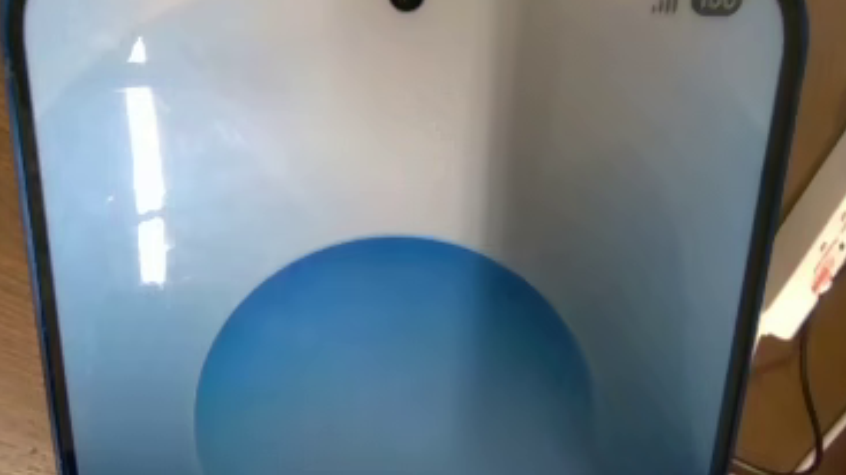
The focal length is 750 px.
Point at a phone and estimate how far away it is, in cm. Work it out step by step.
Location: (404, 153)
Edges: (42, 347), (750, 347)
Span in pixels = 750 - 42 = 708 px
True span ≈ 7.5 cm
Depth = focal length * true span / span in pixels = 750 * 7.5 / 708 = 7.9 cm
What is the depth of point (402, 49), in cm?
7.1
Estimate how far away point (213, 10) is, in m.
0.070
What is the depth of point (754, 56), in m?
0.070
